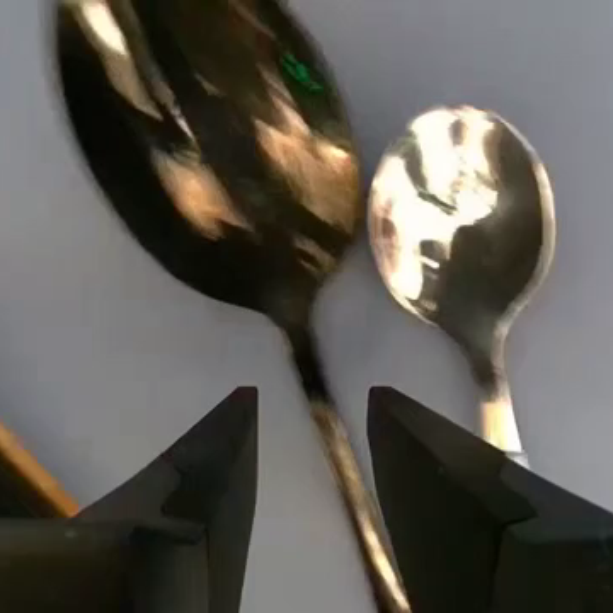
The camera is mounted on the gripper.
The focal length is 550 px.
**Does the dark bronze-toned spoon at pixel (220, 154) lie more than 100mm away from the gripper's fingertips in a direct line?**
no

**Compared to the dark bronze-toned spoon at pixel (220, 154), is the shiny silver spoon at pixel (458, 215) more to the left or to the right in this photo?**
right

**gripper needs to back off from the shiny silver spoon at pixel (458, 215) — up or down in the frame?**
down

